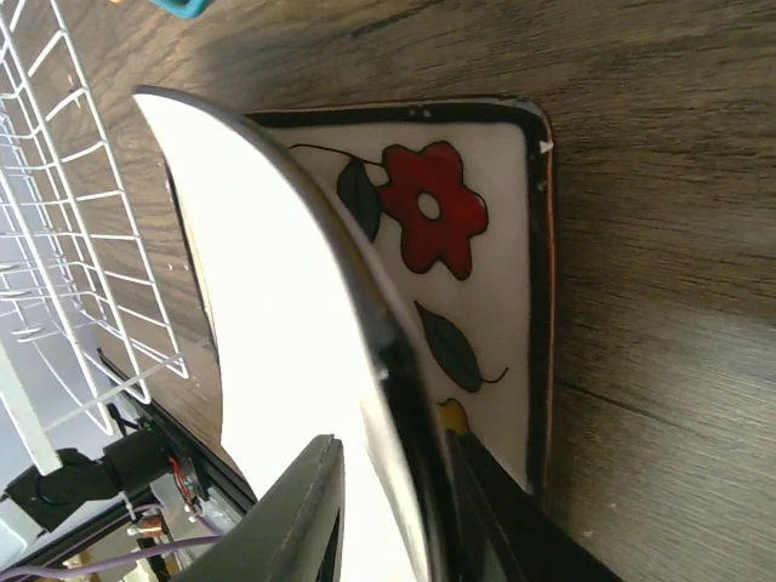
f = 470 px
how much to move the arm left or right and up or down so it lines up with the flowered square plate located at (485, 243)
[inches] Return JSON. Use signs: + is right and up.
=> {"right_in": 0.9, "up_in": 1.2}
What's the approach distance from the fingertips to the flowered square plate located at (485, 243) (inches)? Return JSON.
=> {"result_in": 1.8}
